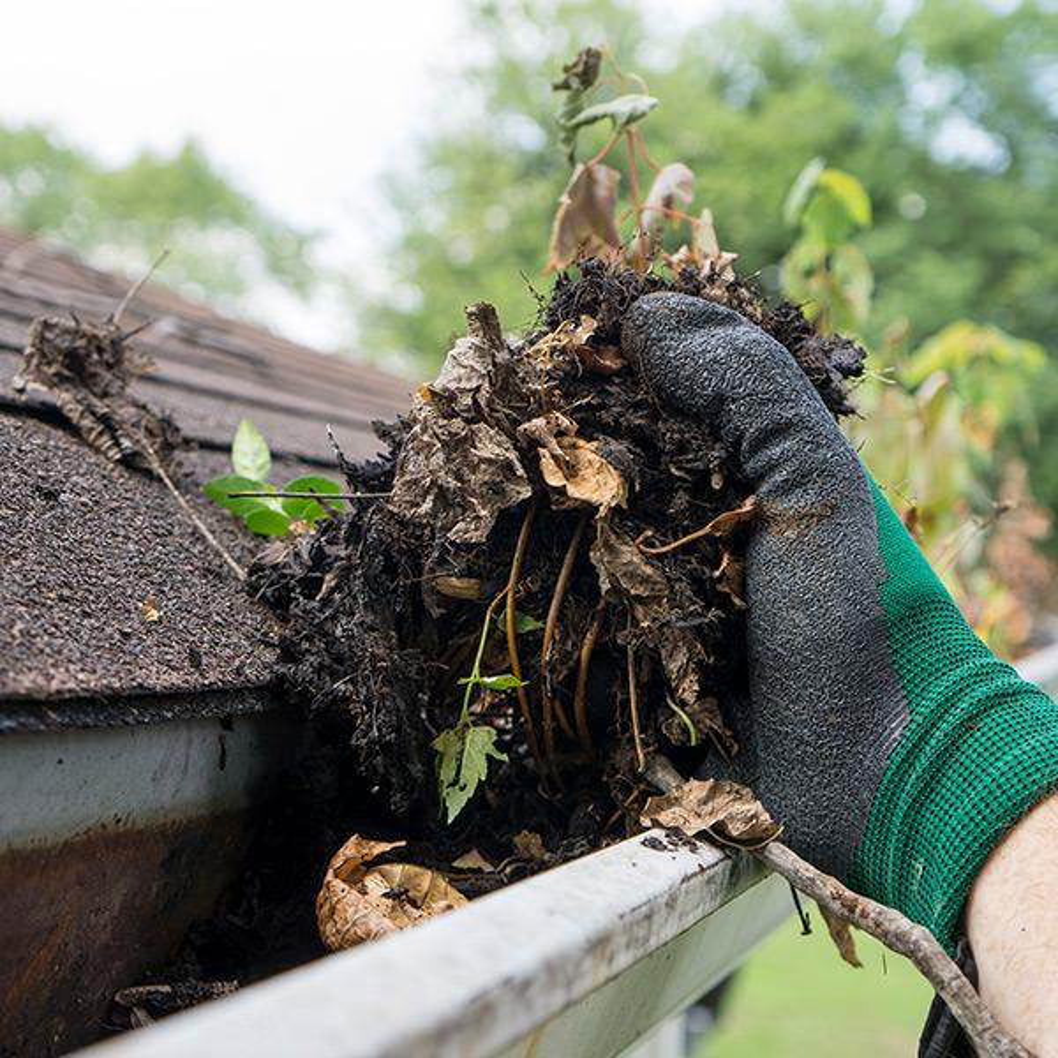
Pixel (780, 524) — depth?
About 425 mm

What's the range from the camera to the twig located at (880, 931)?
About 394 mm

Looking at this photo, what's the depth of the clump of debris located at (536, 582)?
About 430 mm

